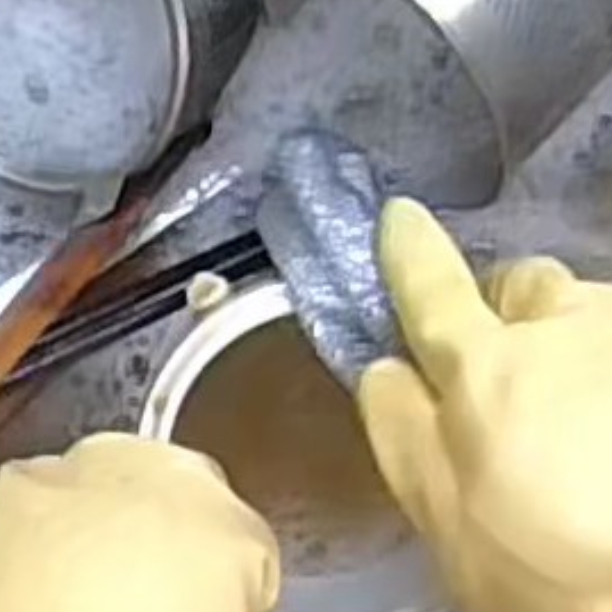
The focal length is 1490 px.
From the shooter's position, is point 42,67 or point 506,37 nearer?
point 506,37

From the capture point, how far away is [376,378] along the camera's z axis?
449mm

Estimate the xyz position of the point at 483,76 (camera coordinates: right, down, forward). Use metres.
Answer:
(0.060, -0.077, 0.508)

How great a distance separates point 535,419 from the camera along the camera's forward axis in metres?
0.40

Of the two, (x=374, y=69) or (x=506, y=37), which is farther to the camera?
(x=374, y=69)

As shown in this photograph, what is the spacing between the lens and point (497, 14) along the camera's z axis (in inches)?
20.12

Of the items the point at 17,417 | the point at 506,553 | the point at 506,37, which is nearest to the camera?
the point at 506,553

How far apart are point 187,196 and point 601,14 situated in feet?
0.54

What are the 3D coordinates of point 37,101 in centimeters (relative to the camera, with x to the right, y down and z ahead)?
(-10.4, -7.9, 57.6)

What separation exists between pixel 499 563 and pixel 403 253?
0.11m

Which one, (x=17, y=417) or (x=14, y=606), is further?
(x=17, y=417)

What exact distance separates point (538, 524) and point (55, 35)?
0.970 feet

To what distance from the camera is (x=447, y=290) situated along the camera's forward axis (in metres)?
0.45

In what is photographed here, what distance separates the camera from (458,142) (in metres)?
0.59

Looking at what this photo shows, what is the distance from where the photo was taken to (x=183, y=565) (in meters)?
0.41

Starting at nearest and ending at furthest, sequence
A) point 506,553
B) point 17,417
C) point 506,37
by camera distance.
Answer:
1. point 506,553
2. point 506,37
3. point 17,417

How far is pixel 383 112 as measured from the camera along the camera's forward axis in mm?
586

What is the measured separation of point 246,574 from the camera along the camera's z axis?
1.390ft

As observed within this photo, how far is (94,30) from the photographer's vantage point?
582 millimetres

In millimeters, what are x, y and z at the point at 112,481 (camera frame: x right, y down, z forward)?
(-57, 52, 436)

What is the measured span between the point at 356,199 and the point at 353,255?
0.03 m

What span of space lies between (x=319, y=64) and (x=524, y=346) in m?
0.20

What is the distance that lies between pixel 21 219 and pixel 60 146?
0.03 m
